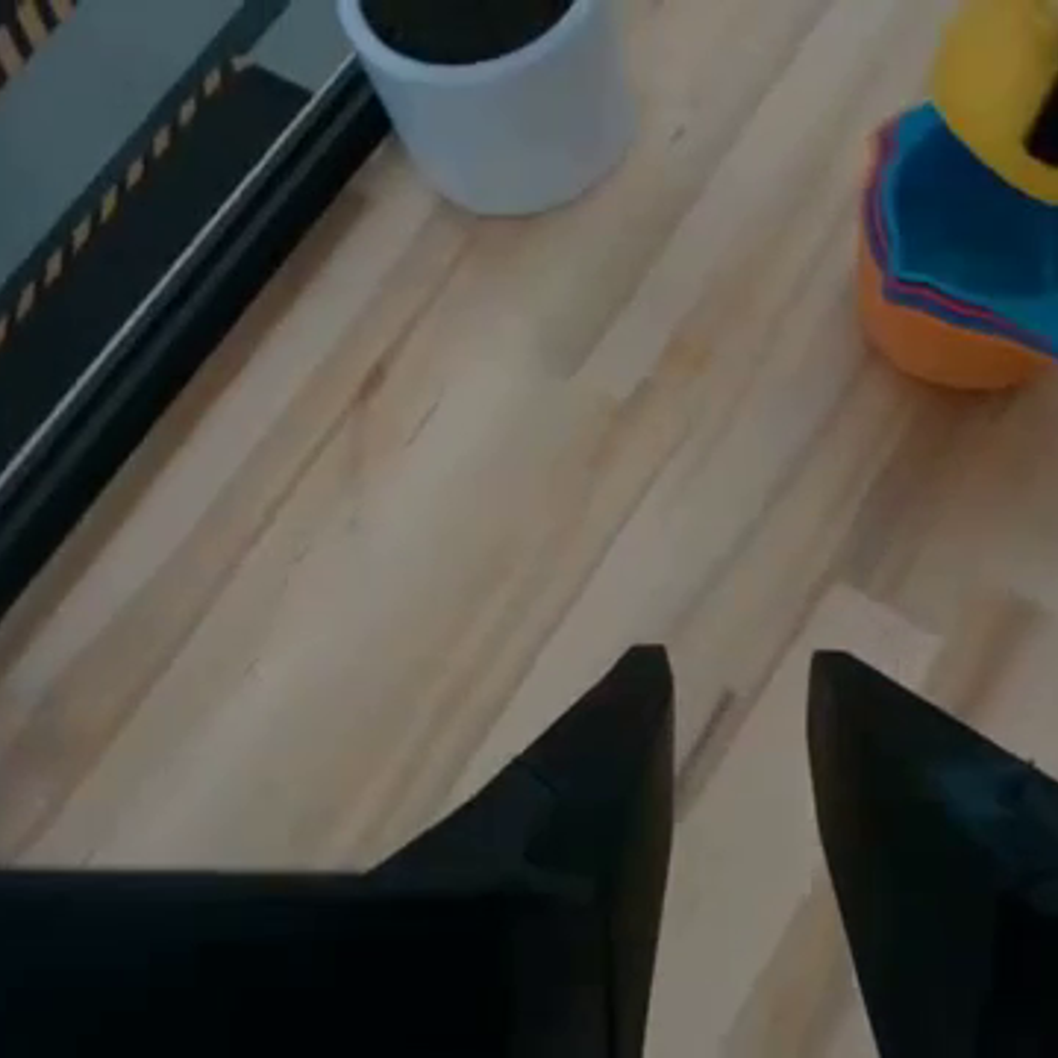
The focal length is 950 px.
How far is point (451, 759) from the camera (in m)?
0.317
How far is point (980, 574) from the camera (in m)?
0.318
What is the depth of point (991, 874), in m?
0.062
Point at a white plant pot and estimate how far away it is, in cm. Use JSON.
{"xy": [483, 86], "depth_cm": 31.2}
